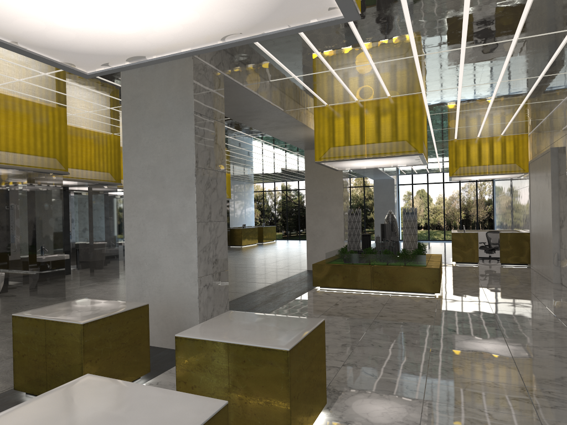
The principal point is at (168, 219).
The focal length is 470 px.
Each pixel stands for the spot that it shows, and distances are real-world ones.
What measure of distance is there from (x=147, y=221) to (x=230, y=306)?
16.1 feet

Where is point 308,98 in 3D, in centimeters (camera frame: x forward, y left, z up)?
(1397, -415, 358)

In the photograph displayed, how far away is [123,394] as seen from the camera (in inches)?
137

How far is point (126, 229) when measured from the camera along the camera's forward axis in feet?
30.6

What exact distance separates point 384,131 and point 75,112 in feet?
31.2

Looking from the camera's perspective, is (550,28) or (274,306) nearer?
(550,28)

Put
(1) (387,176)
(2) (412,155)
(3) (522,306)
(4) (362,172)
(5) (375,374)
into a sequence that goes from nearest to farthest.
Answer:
(5) (375,374) → (3) (522,306) → (2) (412,155) → (4) (362,172) → (1) (387,176)

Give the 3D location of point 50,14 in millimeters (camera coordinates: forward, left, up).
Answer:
(3901, 973, 1694)

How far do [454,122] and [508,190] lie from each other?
50.1 feet

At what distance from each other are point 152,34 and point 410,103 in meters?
12.0

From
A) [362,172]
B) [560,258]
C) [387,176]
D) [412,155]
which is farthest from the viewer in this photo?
[387,176]

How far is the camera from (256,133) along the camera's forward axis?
19.7 meters

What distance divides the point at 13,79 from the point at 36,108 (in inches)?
79.6

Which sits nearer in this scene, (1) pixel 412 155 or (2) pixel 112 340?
(2) pixel 112 340

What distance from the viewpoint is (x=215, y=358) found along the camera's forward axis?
16.4ft

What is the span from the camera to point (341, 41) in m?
9.39

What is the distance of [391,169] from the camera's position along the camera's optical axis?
36.4 meters

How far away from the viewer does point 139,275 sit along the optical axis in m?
9.19

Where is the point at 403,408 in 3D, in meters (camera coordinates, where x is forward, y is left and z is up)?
(5.92, -2.93, -2.37)

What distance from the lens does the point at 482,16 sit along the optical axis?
8.35 metres

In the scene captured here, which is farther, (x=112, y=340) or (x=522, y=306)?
(x=522, y=306)

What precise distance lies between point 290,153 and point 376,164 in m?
10.1

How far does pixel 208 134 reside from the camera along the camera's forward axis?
355 inches
